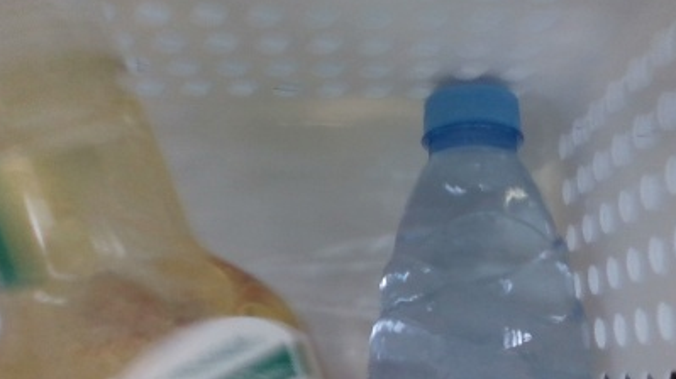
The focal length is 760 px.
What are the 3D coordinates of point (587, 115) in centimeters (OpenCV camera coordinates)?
(7.8, -2.3, 23.4)

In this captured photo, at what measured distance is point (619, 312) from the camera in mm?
212

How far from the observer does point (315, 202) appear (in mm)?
267

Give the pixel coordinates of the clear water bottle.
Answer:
(483, 298)

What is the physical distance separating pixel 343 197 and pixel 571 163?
0.078 meters

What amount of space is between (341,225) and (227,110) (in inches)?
2.24

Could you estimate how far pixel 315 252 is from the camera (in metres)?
0.265

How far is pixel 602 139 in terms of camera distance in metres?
0.224

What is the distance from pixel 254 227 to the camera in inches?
10.57

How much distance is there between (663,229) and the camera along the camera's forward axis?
192mm

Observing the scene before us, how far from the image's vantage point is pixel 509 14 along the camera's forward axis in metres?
0.205

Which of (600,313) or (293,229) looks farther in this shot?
(293,229)

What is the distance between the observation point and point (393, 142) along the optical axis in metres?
0.265

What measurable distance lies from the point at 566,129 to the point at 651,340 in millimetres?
79

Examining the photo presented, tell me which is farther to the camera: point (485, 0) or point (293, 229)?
point (293, 229)

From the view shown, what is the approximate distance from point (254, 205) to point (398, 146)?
0.176 feet

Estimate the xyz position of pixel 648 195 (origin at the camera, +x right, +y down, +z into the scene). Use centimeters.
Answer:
(8.2, 0.2, 19.8)
